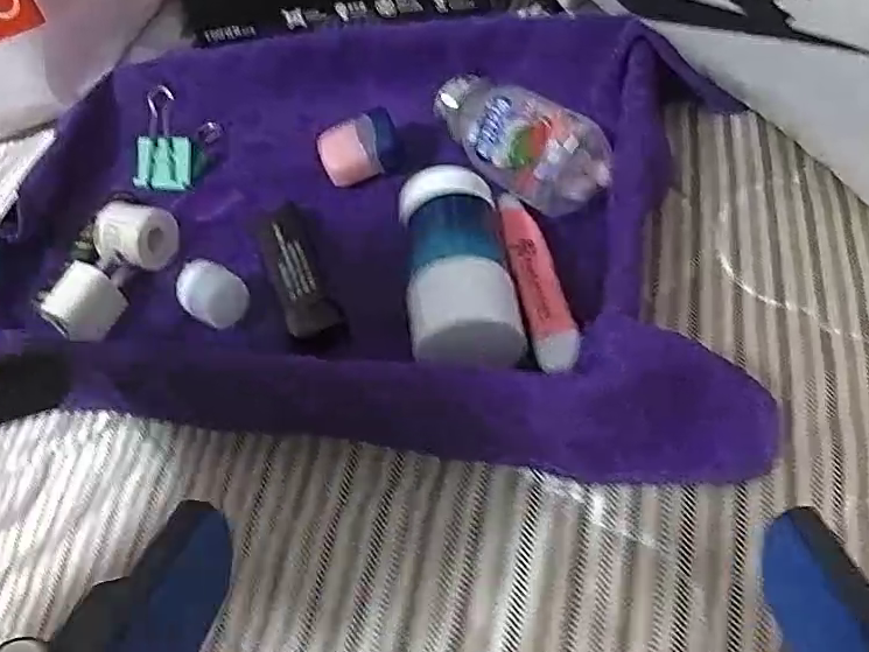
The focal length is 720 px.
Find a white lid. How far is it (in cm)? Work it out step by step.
Position in the image: (435, 182)
Edges: (399, 199), (483, 179)
Apparent size = sqrt((483 - 399)**2 + (199 - 179)**2) = 86 px
Actual size ~ 3.2 cm
Depth = focal length * actual size / apparent size = 720 * 3.2 / 86 = 26.8 cm
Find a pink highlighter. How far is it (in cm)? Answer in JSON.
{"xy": [539, 287], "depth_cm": 24.8}
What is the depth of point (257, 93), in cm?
37.1
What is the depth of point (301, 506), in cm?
23.0
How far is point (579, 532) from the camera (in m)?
0.209
